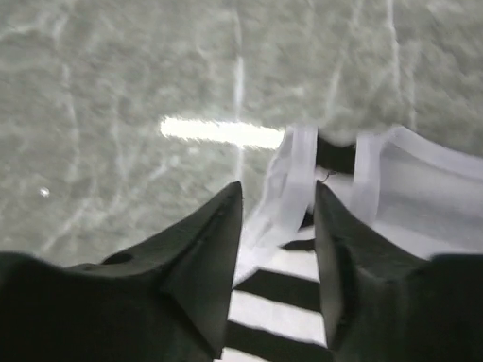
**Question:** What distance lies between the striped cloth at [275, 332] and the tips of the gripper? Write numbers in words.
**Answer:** Thirteen centimetres

